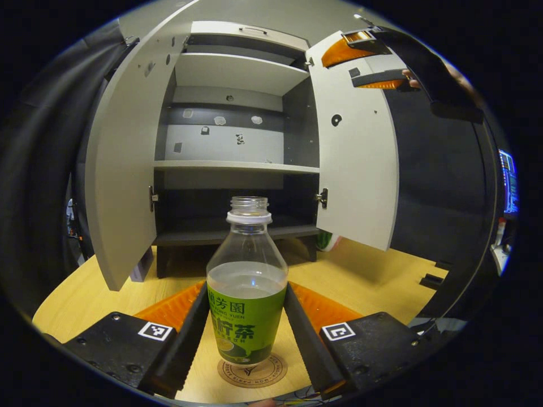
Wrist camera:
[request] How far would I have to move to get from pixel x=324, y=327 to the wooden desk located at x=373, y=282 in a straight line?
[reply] About 460 mm
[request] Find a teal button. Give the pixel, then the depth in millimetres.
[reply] I can't tell, because I don't see any teal button.
